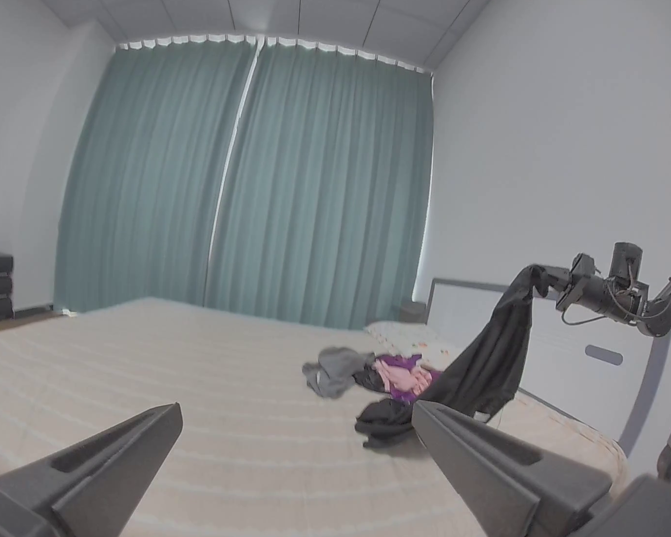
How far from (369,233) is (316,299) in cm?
68.2

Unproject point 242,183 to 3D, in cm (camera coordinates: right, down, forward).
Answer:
(-71.2, -67.7, 185.4)

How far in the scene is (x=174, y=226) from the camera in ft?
5.748

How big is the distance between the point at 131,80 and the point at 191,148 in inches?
45.09

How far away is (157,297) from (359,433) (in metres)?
1.932

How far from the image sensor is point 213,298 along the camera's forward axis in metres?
1.825

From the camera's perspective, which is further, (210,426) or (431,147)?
(431,147)

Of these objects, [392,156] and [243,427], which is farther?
[392,156]

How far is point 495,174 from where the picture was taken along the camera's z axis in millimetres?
1326

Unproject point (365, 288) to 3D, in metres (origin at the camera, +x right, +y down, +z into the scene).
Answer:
(0.247, 0.162, 2.062)

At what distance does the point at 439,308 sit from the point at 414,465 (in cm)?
133.8

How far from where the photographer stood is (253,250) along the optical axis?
73.96 inches

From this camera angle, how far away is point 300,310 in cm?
195.5

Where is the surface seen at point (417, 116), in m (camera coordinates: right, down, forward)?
(0.782, -1.393, 2.127)

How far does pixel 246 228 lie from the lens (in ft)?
6.121

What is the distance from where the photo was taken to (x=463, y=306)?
4.694ft

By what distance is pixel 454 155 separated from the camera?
1.784m

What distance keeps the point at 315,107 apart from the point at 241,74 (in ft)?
2.460

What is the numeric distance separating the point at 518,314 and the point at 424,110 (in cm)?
240.4

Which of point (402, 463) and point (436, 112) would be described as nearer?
point (402, 463)

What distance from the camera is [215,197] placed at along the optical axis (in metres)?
1.812
